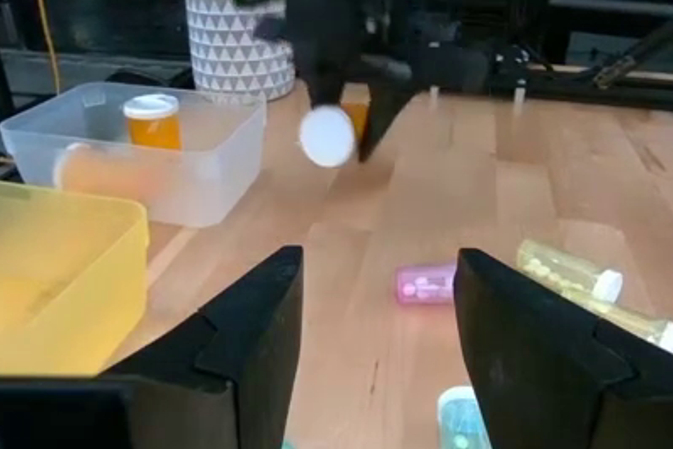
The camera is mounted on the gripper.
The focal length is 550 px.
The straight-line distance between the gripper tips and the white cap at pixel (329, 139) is 11.1in.
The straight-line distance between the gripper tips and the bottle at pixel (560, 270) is 11.4in.
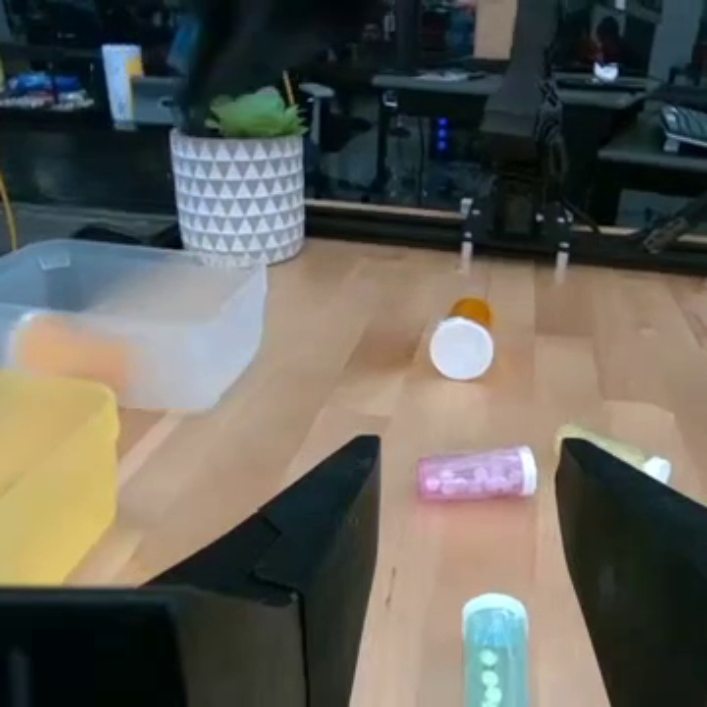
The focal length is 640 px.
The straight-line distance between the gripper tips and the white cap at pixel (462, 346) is 13.5in.
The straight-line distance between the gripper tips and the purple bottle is 9.3in.
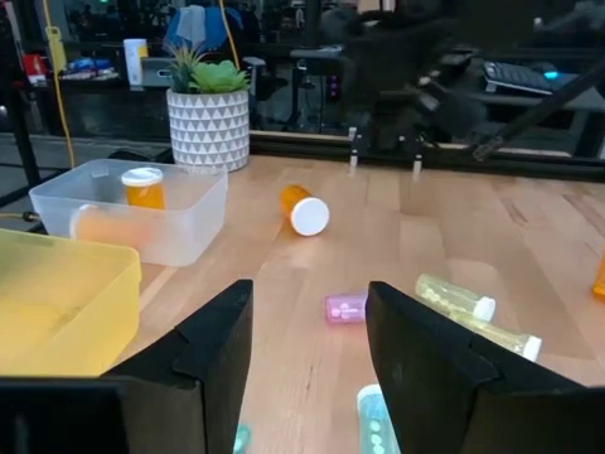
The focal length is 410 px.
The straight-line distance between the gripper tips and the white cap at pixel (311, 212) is 14.3in.
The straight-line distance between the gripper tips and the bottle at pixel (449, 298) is 11.4in.
